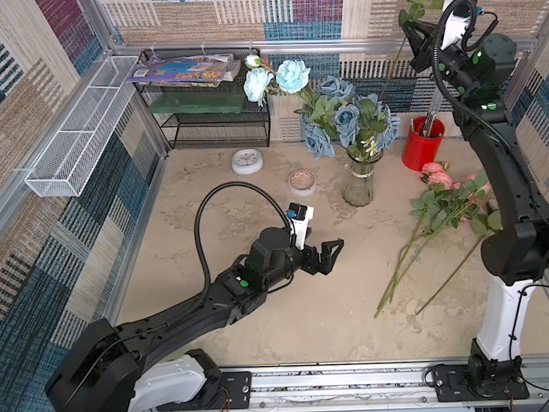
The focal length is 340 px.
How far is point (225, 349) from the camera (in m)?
0.809
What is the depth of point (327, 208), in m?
1.058
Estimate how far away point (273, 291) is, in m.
0.723
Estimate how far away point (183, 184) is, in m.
1.125
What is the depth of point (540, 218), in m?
0.518
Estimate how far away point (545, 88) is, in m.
0.963
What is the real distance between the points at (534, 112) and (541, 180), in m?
0.205
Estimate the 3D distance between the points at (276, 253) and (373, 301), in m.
0.396
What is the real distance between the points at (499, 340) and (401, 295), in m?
0.286
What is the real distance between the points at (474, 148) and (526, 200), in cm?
13.1
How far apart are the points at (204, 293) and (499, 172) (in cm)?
52.5
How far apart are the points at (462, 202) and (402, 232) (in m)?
0.196
